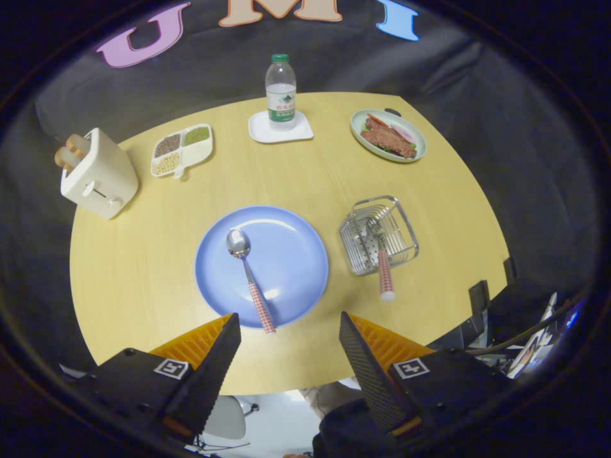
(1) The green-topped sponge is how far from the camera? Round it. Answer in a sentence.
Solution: I can't answer that: there isn't a green-topped sponge in the photo.
(2) Answer this for the image: point [175, 220] closer to the camera than point [403, 172]? True or false?
Solution: true
(3) Estimate how far from the lens point [435, 249] is. Round it. Answer in a sentence.
Solution: The scene depth at point [435, 249] is 14 in.
